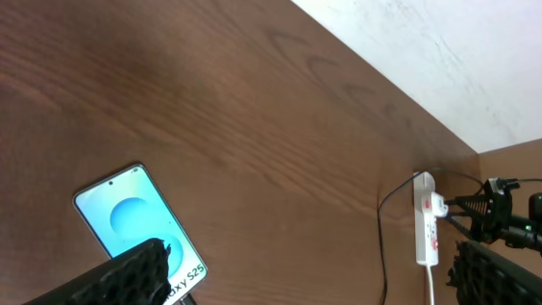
What is the current distance between the fingertips and the phone? (Unit: m) Leave out the unit.
0.285

